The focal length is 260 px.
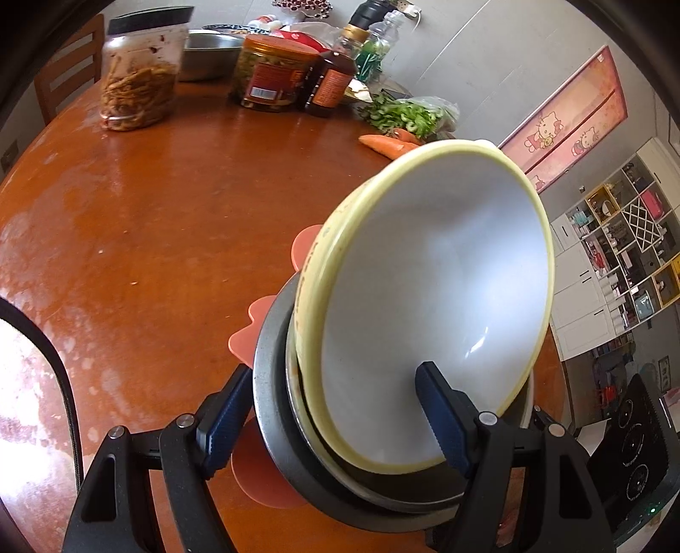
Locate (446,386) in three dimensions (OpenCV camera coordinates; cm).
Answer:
(4.3, 3.5, 9.3)

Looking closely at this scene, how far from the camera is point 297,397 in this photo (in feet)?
0.257

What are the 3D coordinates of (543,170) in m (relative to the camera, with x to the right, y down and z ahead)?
(1.622, -0.993, 1.390)

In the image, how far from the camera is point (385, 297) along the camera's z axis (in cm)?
10.5

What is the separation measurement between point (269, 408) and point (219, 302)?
9.2 centimetres

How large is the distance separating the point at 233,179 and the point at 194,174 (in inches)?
1.42

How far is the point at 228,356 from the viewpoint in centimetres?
13.9

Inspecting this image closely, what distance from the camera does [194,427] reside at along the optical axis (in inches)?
2.62

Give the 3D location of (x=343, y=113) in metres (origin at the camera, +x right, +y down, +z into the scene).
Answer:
(0.010, -0.304, 0.355)

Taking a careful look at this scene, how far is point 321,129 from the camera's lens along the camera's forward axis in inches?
11.78

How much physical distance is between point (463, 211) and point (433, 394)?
0.078 m

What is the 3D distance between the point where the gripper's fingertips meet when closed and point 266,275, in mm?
80

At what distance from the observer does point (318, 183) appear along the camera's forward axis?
0.240 m

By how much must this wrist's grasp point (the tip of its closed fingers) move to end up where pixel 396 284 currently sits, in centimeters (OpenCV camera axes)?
(2.5, -4.0, -2.4)

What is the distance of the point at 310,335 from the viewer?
0.218 feet

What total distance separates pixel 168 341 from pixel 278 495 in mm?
101

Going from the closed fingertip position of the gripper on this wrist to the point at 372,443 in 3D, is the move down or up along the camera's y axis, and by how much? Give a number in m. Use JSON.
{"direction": "down", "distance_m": 0.021}

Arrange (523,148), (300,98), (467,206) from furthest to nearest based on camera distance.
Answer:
(523,148) > (300,98) > (467,206)

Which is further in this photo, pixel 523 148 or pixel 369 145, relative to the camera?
pixel 523 148

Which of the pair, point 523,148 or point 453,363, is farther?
point 523,148

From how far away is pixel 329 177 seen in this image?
0.252 m

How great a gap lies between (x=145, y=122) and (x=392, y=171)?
287 mm

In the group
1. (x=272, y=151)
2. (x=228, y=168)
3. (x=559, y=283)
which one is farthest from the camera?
(x=559, y=283)

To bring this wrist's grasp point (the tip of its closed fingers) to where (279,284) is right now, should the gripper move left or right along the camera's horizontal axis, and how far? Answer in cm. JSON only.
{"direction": "left", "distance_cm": 3.9}

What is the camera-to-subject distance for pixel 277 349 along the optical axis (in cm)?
9.2

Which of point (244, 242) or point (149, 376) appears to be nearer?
point (149, 376)
